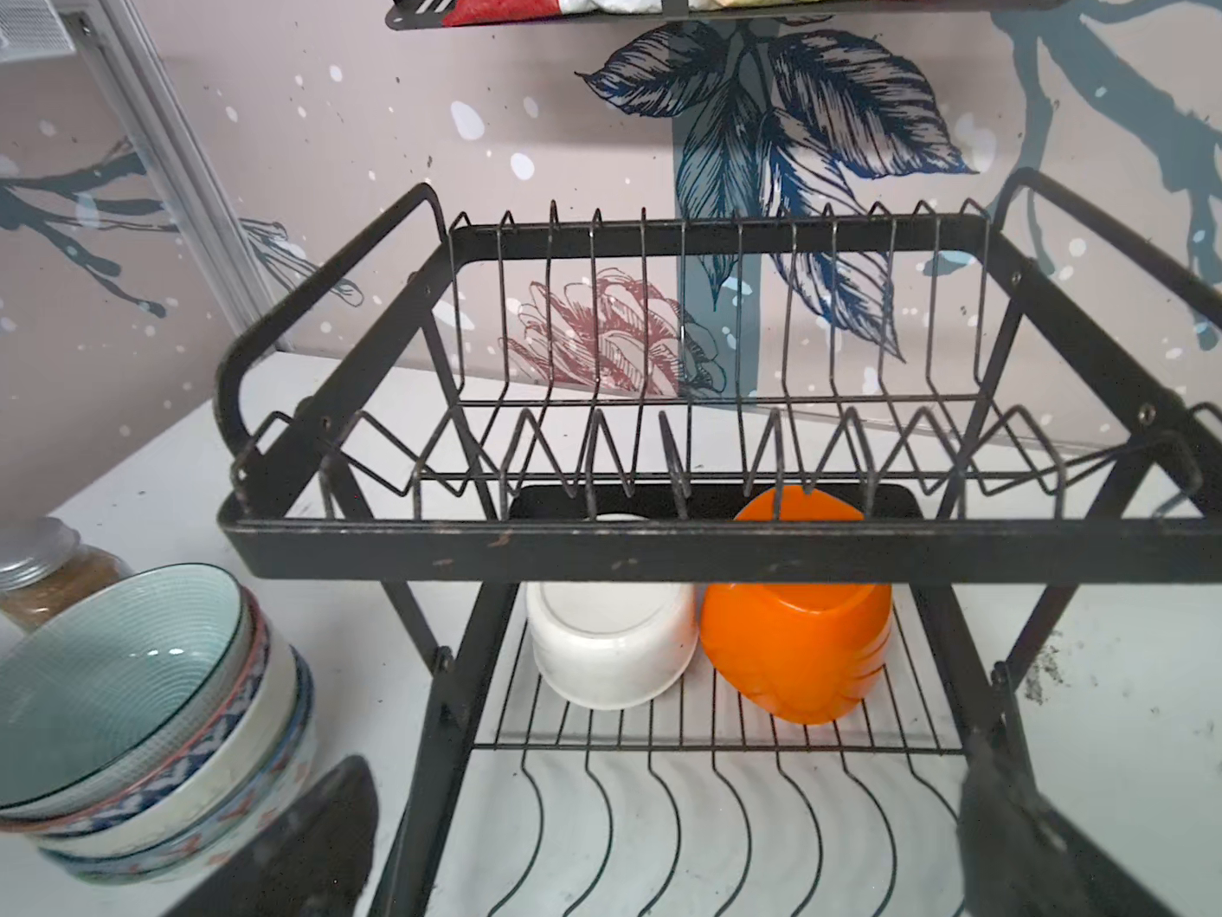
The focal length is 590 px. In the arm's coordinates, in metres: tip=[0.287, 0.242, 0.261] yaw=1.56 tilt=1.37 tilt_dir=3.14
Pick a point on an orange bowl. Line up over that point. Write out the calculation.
Orange bowl: at (796, 633)
Going straight down, the gripper lands: below the image
Gap right in the image: about 0.063 m
Gap up in the image: about 0.137 m
Image right, in the arm's axes = (cos(yaw), sin(yaw)) = (cos(1.56), sin(1.56)) = (0.011, 1.000)
Image up, in the arm's axes = (-sin(yaw), cos(yaw)) = (-1.000, 0.011)
Move = gap right * image right + gap up * image up = 0.063 * (0.011, 1.000) + 0.137 * (-1.000, 0.011) = (-0.136, 0.065) m
Goal = tip + move = (0.287, 0.242) + (-0.136, 0.065) = (0.151, 0.307) m
Distance to move = sqrt((-0.136)^2 + 0.065^2) = 0.151 m
Lined up to begin with (within 0.02 m)? 0.151 >= 0.02, so no
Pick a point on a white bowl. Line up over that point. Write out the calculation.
White bowl: at (606, 650)
Going straight down, the gripper lands: below the image
Gap right in the image: about -0.037 m
Gap up in the image: about 0.140 m
Image right, in the arm's axes = (cos(yaw), sin(yaw)) = (cos(1.56), sin(1.56)) = (0.011, 1.000)
Image up, in the arm's axes = (-sin(yaw), cos(yaw)) = (-1.000, 0.011)
Move = gap right * image right + gap up * image up = -0.037 * (0.011, 1.000) + 0.140 * (-1.000, 0.011) = (-0.140, -0.035) m
Goal = tip + move = (0.287, 0.242) + (-0.140, -0.035) = (0.147, 0.207) m
Distance to move = sqrt((-0.140)^2 + (-0.035)^2) = 0.144 m
Lined up to begin with (within 0.02 m)? 0.144 >= 0.02, so no
